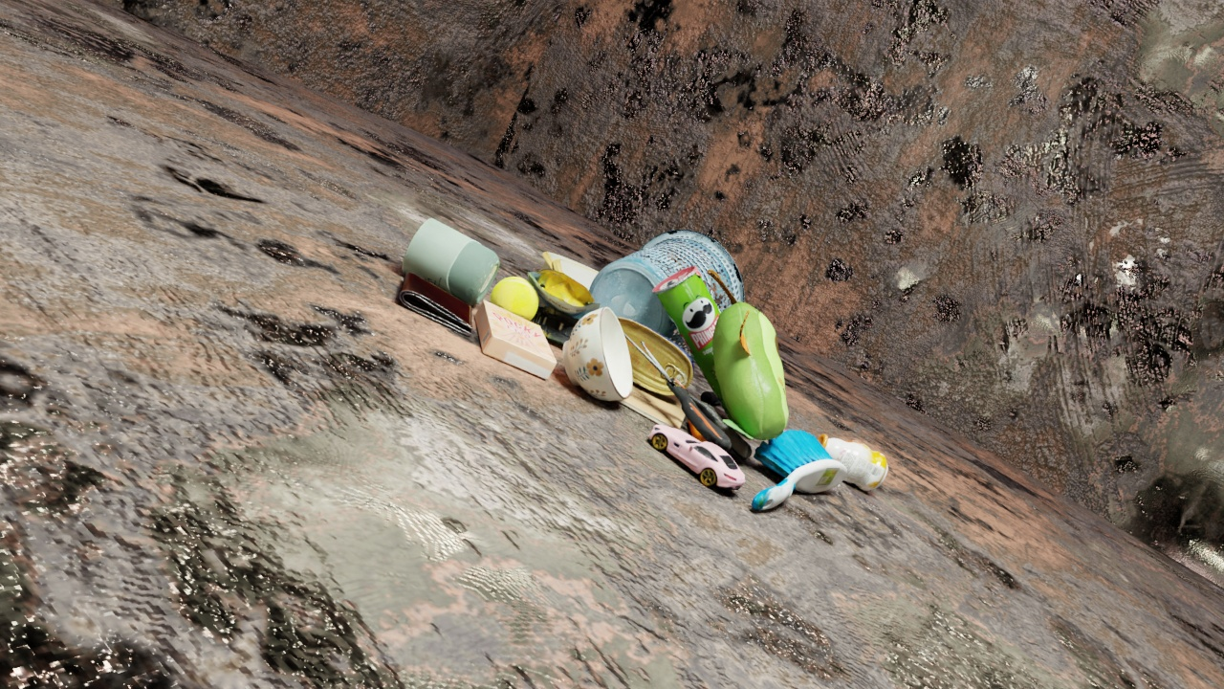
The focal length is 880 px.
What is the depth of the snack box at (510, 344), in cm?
107.4
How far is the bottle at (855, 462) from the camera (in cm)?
131.7
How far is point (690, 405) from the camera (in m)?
1.083
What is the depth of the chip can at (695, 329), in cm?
127.3
